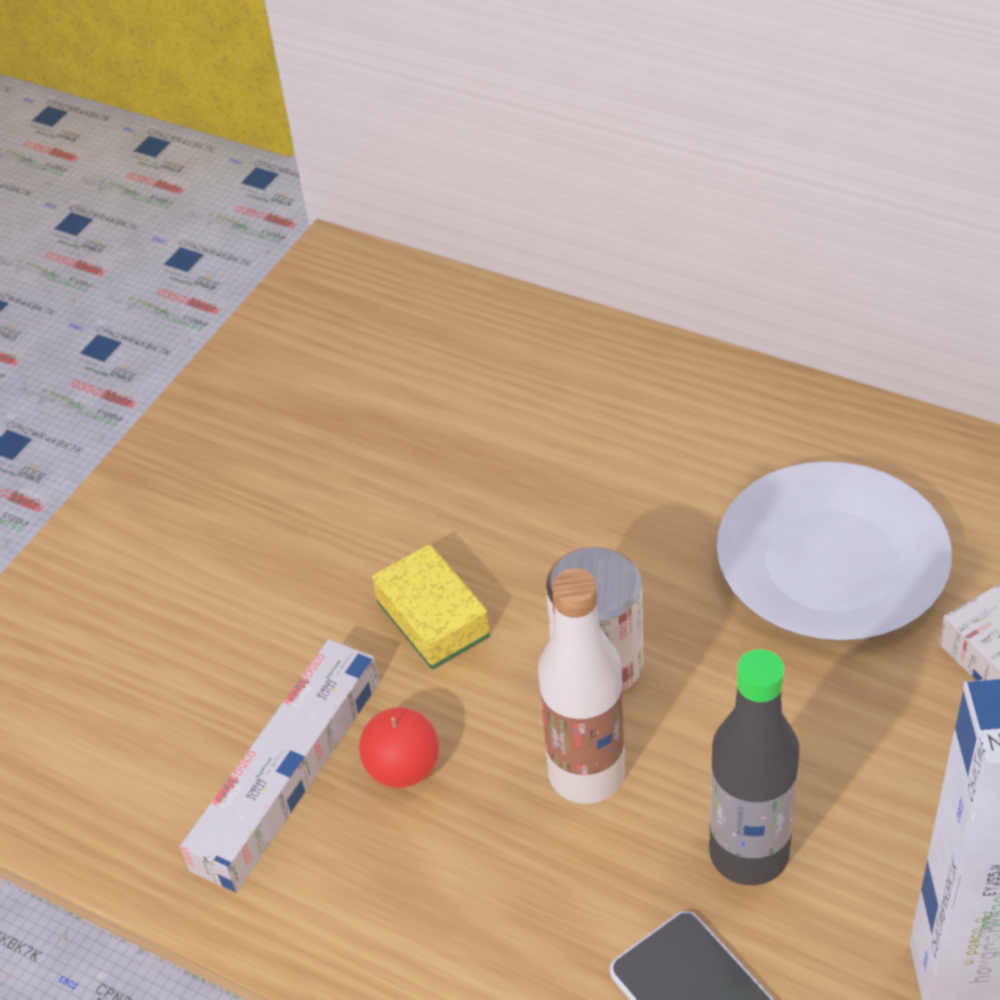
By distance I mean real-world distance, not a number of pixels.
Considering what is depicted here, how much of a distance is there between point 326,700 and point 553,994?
11.60 inches

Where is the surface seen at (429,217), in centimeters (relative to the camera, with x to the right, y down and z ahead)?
(-7.0, -28.2, 176.7)

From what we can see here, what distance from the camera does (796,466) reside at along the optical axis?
1.55 m

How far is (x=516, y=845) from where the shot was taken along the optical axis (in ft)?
4.41

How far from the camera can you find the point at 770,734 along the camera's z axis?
1.18m

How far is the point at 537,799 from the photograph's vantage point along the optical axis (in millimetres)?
1368

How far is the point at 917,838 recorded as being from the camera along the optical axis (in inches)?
52.03

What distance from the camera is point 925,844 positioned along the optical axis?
4.323 ft

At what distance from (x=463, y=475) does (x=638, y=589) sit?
29.0 cm

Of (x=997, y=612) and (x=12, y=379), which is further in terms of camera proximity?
(x=12, y=379)

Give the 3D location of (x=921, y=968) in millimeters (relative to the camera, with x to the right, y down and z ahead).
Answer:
(292, 325, 1230)

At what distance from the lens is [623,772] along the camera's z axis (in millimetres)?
1368

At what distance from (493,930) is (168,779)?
295 mm

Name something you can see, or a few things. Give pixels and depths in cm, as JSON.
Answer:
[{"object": "box", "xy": [280, 766], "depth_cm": 136.0}]

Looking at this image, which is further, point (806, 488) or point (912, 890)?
point (806, 488)

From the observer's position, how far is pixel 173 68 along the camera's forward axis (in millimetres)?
3097

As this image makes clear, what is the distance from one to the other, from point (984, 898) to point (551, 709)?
334 millimetres

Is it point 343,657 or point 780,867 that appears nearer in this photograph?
point 780,867
